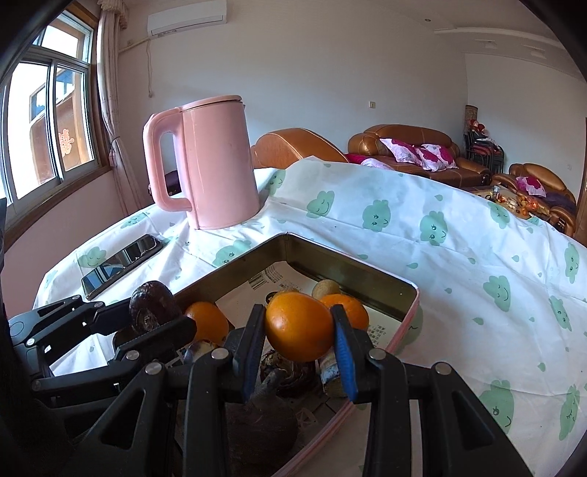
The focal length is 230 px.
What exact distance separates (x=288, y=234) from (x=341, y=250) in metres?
0.079

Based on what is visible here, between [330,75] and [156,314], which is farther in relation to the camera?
[330,75]

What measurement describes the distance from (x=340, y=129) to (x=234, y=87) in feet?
4.247

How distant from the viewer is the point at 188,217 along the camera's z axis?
35.7 cm

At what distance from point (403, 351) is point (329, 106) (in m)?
2.642

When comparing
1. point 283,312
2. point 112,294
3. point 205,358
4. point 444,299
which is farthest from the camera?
point 112,294

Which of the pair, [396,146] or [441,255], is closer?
[441,255]

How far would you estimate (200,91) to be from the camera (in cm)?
161.7

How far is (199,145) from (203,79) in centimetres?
212.0

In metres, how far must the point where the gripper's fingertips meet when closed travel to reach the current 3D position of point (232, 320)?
0.089

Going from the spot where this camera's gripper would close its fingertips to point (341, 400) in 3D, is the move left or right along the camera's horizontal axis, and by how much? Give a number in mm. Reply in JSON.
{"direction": "right", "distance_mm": 30}

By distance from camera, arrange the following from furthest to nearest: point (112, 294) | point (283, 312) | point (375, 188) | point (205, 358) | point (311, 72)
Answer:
1. point (311, 72)
2. point (375, 188)
3. point (112, 294)
4. point (283, 312)
5. point (205, 358)

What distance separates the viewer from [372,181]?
1.155 ft

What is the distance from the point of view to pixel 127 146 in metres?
1.575

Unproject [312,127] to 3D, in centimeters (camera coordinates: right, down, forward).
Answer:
(17.5, -138.2, 220.8)

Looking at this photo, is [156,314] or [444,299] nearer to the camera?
[156,314]

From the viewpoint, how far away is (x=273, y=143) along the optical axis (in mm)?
1344

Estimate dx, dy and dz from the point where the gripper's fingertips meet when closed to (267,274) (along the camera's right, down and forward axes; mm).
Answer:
(-32, -13, 108)

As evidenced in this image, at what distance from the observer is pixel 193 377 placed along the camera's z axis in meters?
0.062

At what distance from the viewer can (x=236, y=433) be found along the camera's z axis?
0.077 meters

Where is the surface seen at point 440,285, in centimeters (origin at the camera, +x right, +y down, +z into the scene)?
(15.6, 3.5, 20.6)

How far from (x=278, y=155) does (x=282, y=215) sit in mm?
1140

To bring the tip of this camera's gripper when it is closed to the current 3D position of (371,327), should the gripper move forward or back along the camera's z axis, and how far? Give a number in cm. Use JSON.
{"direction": "forward", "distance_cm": 4.6}

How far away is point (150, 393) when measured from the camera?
5.1 centimetres

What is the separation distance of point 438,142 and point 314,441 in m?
3.546

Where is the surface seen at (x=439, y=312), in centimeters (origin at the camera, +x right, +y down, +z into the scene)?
(13.6, 5.7, 17.8)

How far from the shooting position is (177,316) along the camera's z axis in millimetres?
116
